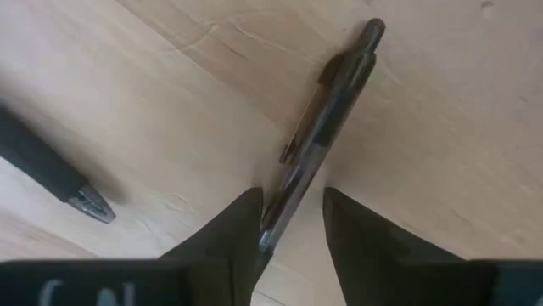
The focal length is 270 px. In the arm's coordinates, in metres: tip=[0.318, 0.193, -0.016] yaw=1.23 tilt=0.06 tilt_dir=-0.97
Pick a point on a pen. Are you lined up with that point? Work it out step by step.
Pen: pixel (327, 119)
Going straight down, the gripper lands at: (297, 198)
Error right in the picture ≈ 0.009 m
Error up in the picture ≈ 0.034 m
Picture right, in the arm's axes = (cos(yaw), sin(yaw)) = (cos(1.23), sin(1.23)) = (0.334, 0.942)
Picture up, in the arm's axes = (-sin(yaw), cos(yaw)) = (-0.942, 0.334)
Move = error right * picture right + error up * picture up = 0.009 * (0.334, 0.942) + 0.034 * (-0.942, 0.334) = (-0.029, 0.020) m
New position = tip + move = (0.318, 0.193) + (-0.029, 0.020) = (0.289, 0.213) m
Length of the move = sqrt((-0.029)^2 + 0.020^2) = 0.035 m
Lined up (within 0.02 m)? 0.035 >= 0.02, so no
